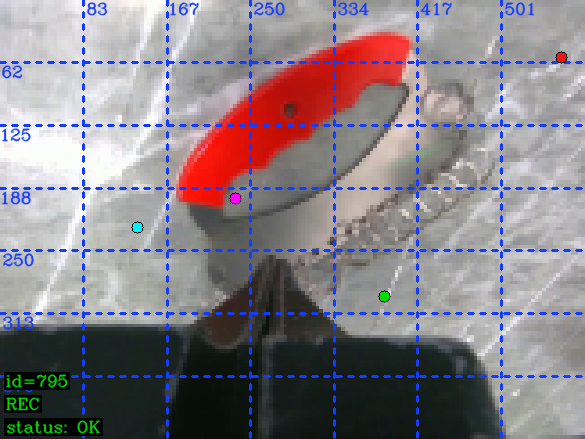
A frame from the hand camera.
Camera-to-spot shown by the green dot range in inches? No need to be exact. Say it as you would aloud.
Nine inches.
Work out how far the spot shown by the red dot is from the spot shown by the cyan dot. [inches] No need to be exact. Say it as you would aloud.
Nine inches.
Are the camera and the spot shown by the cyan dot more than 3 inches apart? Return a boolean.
True
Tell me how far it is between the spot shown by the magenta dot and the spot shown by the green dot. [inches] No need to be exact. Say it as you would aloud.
Four inches.
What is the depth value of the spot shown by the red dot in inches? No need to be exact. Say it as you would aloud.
Seven inches.
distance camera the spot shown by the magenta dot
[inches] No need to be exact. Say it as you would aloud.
Seven inches.
